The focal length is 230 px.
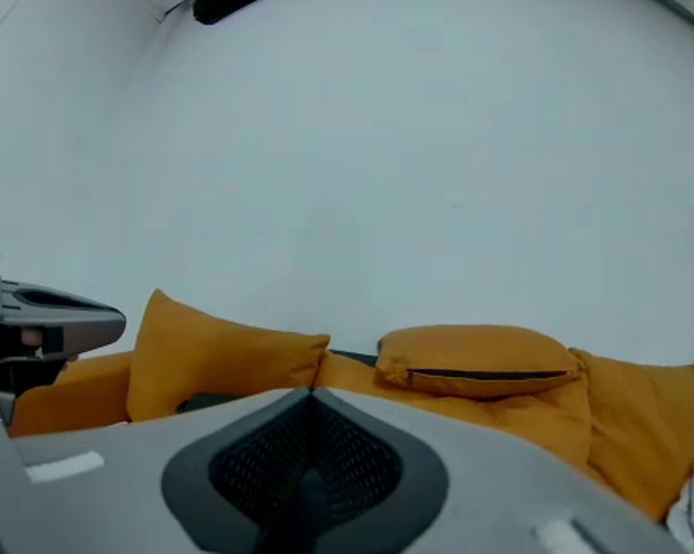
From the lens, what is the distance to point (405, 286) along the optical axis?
1.733ft

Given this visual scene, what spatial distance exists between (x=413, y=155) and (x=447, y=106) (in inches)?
7.35

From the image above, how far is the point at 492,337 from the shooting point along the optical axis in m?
0.373

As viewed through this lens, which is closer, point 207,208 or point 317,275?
point 317,275

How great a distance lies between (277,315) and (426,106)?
69.1 centimetres

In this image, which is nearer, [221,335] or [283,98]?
[221,335]

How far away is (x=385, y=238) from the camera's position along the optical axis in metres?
0.545

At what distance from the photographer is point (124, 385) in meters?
0.421

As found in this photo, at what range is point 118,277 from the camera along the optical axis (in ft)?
2.410

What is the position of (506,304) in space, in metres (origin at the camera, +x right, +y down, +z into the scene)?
(0.354, 0.061, 0.476)

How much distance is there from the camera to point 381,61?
0.579m

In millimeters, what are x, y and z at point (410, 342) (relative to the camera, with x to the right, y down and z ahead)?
(108, 109, 384)

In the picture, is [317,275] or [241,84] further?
[241,84]

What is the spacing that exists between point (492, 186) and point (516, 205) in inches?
2.70

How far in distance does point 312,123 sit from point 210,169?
1.275 feet

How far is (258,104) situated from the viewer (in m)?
0.666

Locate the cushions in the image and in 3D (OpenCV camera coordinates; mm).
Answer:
[482,354], at (218, 123, 348)

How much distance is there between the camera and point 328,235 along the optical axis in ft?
1.890
